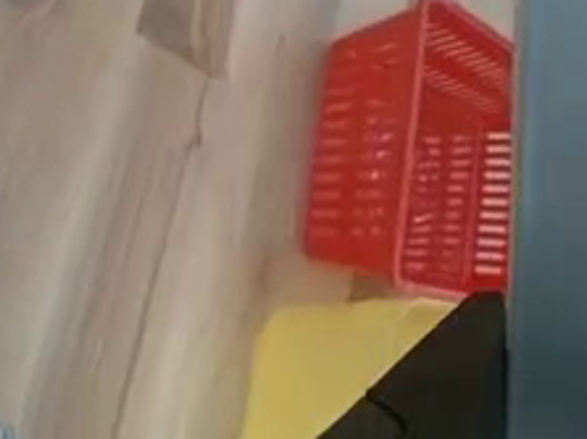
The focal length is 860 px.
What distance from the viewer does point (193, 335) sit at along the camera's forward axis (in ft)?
1.017

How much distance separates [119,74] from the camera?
28.5 cm

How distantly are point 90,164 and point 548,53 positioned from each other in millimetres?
222

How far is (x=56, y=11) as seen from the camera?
26.9cm

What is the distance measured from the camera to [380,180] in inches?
12.50

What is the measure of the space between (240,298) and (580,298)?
24.9cm

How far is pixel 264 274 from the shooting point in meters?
0.333

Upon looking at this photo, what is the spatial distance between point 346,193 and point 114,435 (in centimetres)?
11.8

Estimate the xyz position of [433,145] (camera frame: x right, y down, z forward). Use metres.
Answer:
(0.072, -0.037, 0.429)

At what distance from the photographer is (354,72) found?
0.340 m

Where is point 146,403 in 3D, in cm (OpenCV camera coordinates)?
(-4.5, 5.9, 29.7)

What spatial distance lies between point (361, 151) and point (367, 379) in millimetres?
90

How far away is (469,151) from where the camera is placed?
0.433 metres

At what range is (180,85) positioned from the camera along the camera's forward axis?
0.993 ft

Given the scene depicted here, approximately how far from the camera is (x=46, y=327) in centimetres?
27.1

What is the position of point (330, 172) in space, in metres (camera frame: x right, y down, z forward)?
(0.016, -0.019, 0.344)

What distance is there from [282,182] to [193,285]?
2.21 inches
